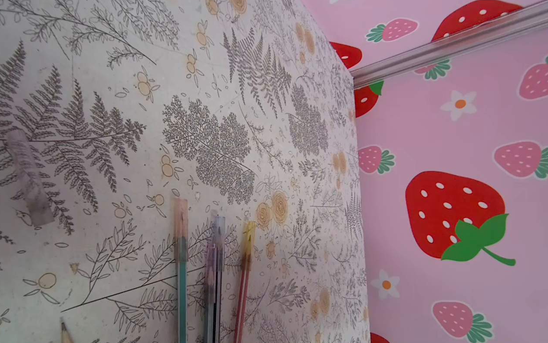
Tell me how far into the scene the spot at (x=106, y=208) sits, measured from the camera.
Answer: Around 17 cm.
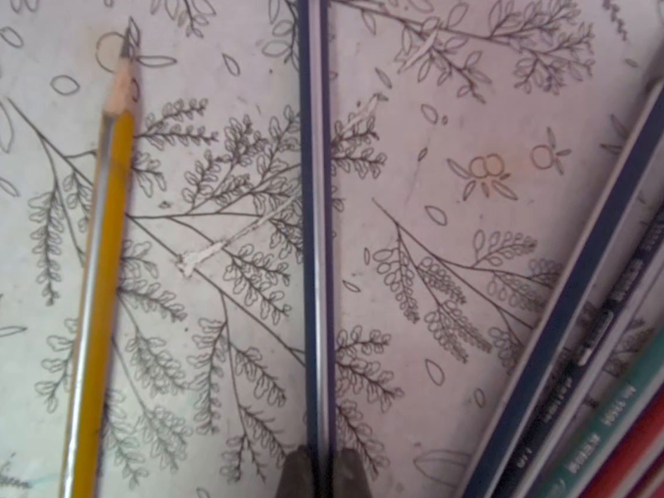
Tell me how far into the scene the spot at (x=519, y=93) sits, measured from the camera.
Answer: Around 10 cm.
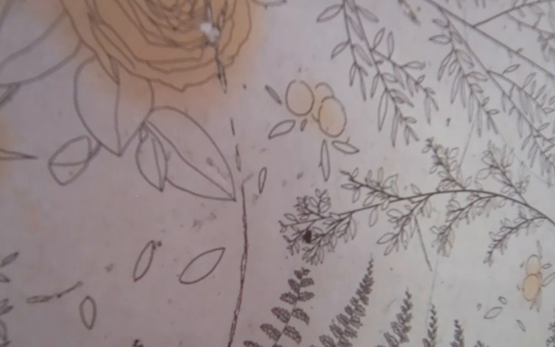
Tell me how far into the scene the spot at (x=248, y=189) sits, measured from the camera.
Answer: Around 9 cm.
